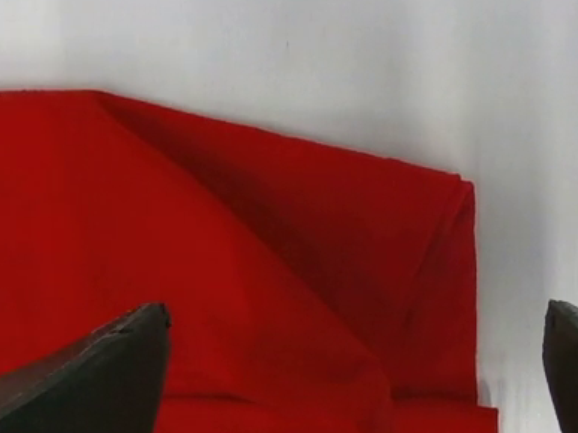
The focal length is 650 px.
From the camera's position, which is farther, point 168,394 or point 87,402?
point 168,394

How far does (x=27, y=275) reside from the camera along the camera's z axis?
21.6 centimetres

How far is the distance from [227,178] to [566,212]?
107mm

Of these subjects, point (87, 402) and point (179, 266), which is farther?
point (179, 266)

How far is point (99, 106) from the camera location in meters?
0.211

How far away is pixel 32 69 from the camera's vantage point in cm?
21.5

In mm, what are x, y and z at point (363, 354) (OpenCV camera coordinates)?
(24, 44, 202)

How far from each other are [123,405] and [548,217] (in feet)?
0.450

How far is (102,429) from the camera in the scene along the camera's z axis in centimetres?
11.2

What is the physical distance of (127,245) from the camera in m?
0.212

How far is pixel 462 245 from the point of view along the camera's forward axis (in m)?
0.197

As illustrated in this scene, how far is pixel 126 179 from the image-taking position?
0.692 ft

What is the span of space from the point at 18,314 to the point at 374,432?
0.121 metres

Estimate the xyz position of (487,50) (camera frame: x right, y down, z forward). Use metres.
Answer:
(0.061, -0.051, 0.195)

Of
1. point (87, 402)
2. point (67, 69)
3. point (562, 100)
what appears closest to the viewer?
point (87, 402)

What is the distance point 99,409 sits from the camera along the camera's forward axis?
11.1cm

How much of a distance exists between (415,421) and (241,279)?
0.072 m

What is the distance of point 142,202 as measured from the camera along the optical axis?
210 millimetres

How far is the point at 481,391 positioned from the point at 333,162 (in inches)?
3.42

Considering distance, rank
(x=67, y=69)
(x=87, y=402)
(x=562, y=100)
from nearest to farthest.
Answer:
1. (x=87, y=402)
2. (x=562, y=100)
3. (x=67, y=69)

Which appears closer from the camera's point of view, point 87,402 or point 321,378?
point 87,402

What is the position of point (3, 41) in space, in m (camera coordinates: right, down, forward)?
(-0.089, -0.055, 0.216)

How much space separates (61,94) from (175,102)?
3.6 cm
